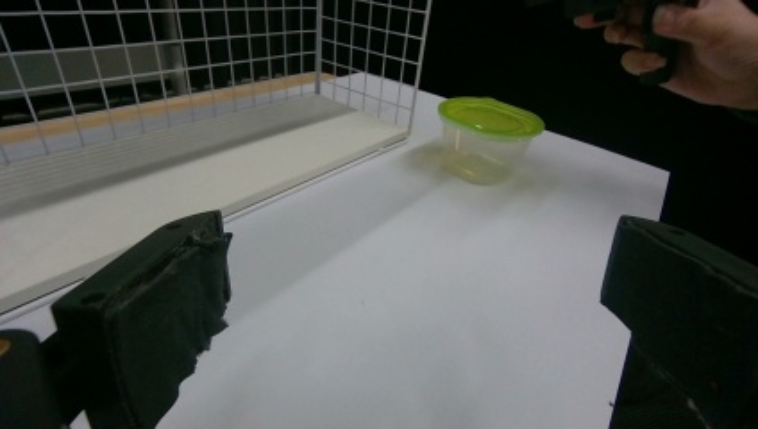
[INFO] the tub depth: 353 millimeters
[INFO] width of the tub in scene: 84 millimeters
